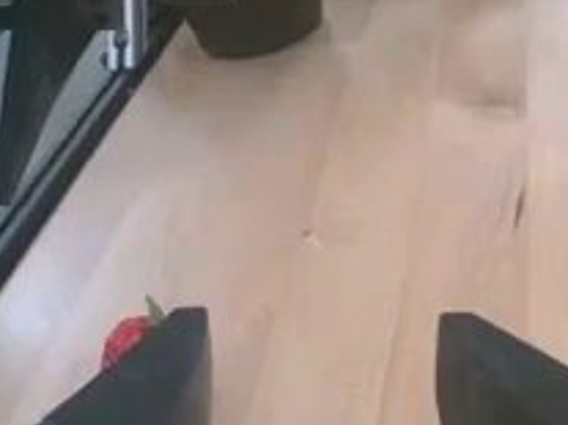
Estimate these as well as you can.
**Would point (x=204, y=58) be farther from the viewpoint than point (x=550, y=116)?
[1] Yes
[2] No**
1

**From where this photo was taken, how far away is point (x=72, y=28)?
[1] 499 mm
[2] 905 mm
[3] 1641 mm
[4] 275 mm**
4

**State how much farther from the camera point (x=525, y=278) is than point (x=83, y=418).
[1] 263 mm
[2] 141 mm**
1

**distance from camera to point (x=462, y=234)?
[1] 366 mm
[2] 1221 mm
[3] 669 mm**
1

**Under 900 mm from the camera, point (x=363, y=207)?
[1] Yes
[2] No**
1

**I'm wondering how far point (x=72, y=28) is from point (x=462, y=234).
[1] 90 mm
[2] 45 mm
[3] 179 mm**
3

